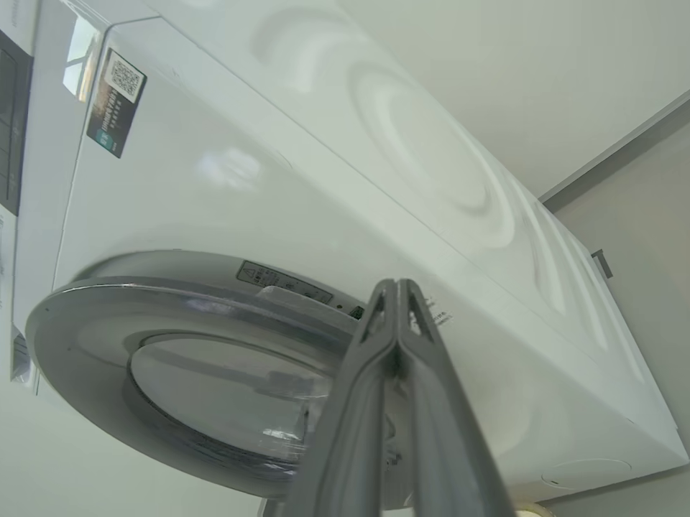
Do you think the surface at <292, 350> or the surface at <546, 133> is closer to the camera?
the surface at <292, 350>
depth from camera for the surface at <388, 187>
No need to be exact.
280 mm
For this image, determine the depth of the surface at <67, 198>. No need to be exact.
279 mm
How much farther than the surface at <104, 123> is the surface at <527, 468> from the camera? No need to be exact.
183 mm
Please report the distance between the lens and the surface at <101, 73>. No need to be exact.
218 mm
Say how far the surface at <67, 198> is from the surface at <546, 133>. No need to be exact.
829 mm
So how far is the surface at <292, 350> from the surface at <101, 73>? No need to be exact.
199 mm
